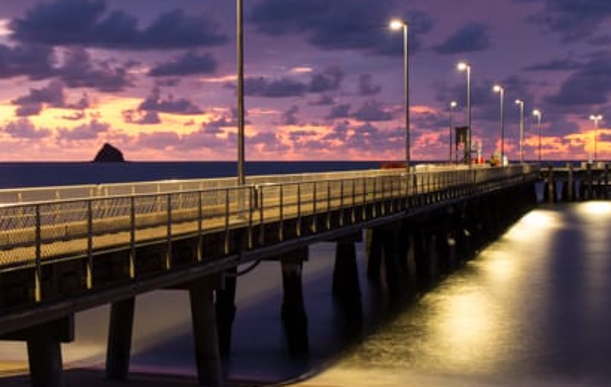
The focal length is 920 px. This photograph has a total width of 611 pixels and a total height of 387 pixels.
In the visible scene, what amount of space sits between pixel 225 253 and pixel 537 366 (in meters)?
9.28

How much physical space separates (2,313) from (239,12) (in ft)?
38.1

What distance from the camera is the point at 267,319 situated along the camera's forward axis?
30305 mm

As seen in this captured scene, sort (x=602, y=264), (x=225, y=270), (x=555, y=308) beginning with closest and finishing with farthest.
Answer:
(x=225, y=270)
(x=555, y=308)
(x=602, y=264)

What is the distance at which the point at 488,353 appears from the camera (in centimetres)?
2424

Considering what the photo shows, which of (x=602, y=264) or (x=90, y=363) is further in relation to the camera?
(x=602, y=264)

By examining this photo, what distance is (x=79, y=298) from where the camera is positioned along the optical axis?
13092mm

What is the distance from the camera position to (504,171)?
2892 inches

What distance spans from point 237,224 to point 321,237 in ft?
15.5

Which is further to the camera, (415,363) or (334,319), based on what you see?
(334,319)

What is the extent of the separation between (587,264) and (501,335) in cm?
2108

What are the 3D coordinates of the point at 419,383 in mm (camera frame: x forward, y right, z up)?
(20273, 2533, -4219)

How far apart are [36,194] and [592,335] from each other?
16.4 metres

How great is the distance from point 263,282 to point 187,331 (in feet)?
42.8

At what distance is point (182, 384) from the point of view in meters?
17.7

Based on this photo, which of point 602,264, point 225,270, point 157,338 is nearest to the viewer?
point 225,270

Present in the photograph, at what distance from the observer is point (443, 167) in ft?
244

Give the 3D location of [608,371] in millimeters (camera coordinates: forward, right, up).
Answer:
(22328, 7475, -4391)

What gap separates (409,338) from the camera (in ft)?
85.2

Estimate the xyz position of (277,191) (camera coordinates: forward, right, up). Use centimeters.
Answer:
(2472, -73, 5)

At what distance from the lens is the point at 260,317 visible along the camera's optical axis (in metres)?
30.7

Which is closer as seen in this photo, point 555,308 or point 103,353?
point 103,353

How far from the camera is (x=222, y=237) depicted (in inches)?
716
